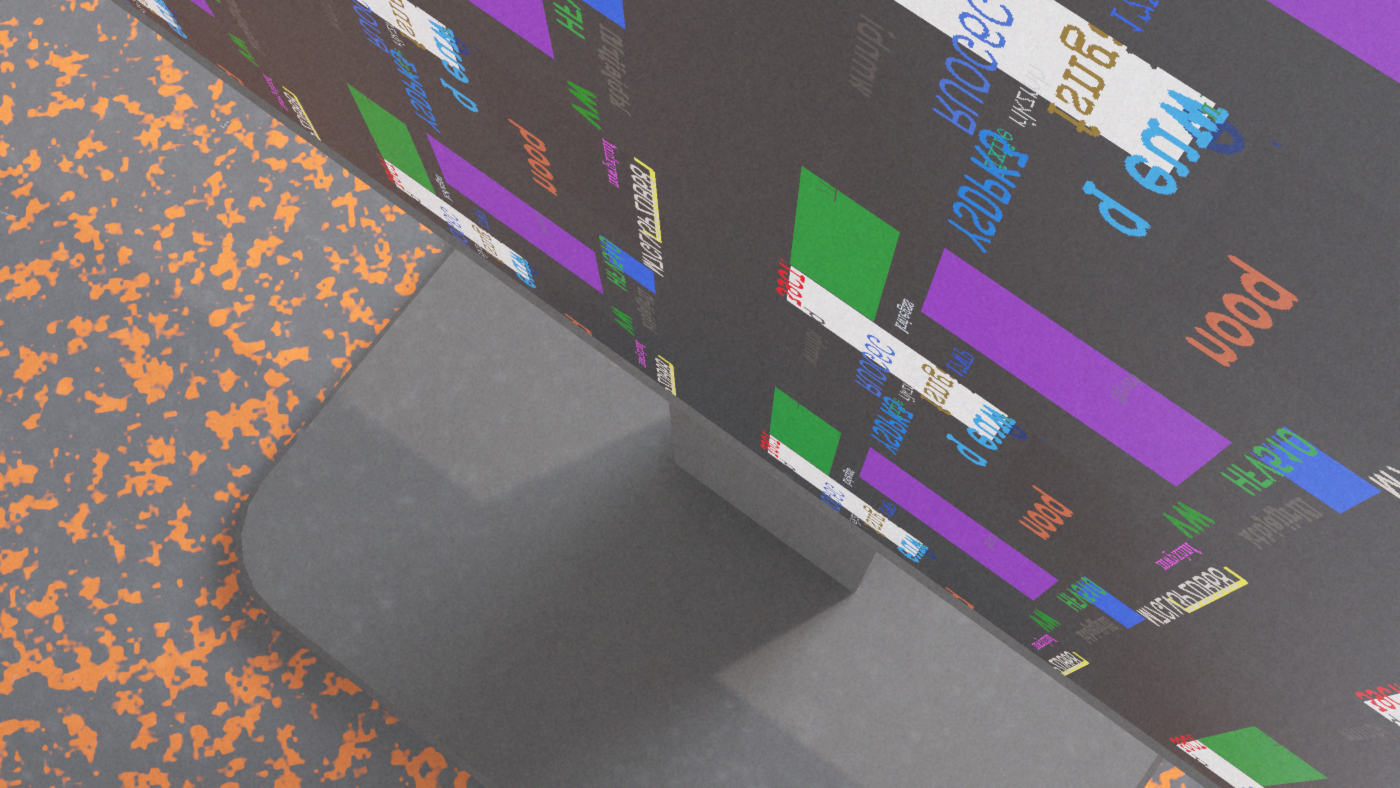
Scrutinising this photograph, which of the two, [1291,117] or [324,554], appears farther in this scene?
[324,554]

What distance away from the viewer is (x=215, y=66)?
323 mm

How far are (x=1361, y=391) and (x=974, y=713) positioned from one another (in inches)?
11.07

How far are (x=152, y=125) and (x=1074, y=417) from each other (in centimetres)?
34.4

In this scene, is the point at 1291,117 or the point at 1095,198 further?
the point at 1095,198

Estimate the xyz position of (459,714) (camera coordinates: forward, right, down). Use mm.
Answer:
(404, -58, 77)

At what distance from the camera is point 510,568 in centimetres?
41.3

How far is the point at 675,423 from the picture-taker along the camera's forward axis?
14.85 inches

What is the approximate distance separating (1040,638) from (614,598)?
6.15 inches

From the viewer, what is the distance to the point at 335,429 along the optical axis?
423 mm

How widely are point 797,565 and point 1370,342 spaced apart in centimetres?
29.2

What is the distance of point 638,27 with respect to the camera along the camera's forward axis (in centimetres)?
16.7

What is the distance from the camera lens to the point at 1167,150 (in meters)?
0.121

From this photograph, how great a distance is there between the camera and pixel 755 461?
1.006 feet

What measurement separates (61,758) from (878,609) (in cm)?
20.5

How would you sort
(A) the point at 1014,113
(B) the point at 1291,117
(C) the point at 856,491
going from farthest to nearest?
(C) the point at 856,491 → (A) the point at 1014,113 → (B) the point at 1291,117

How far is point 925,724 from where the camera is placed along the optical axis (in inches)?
15.84

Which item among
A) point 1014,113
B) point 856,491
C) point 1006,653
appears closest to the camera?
point 1014,113

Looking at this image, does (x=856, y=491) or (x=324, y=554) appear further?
(x=324, y=554)

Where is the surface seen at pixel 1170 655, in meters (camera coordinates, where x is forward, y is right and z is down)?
(0.233, 0.066, 0.037)

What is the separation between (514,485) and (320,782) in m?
0.086

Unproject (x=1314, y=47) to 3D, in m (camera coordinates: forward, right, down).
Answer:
(0.100, 0.037, -0.021)

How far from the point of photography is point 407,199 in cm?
30.9
